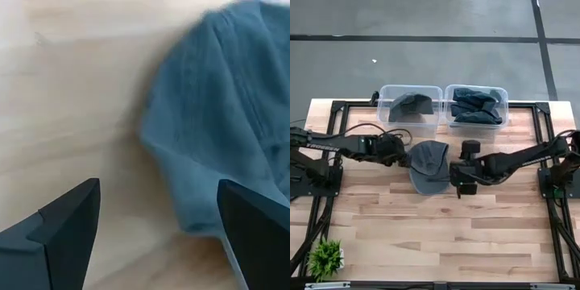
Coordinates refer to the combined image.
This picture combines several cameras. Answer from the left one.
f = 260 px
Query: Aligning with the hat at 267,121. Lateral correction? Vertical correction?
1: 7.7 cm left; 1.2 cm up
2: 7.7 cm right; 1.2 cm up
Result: 2
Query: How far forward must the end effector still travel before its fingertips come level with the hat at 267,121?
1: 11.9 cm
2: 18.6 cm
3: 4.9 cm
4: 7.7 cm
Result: 4
